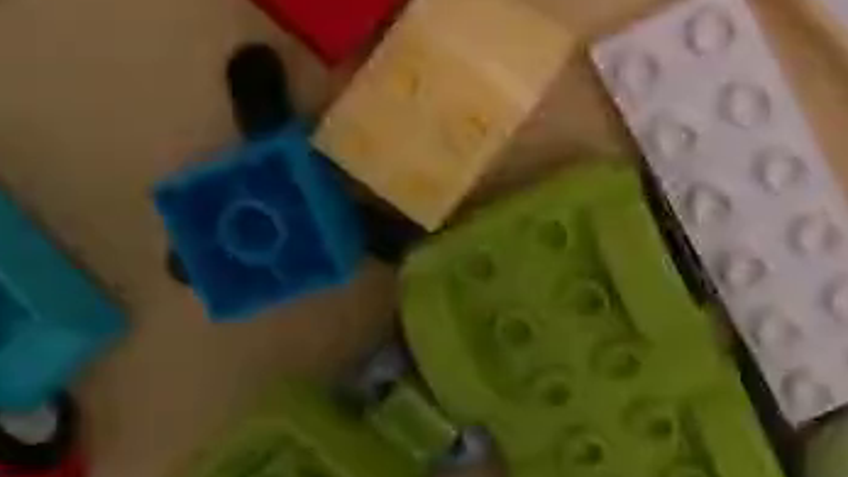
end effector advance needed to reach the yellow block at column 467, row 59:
10.2 centimetres
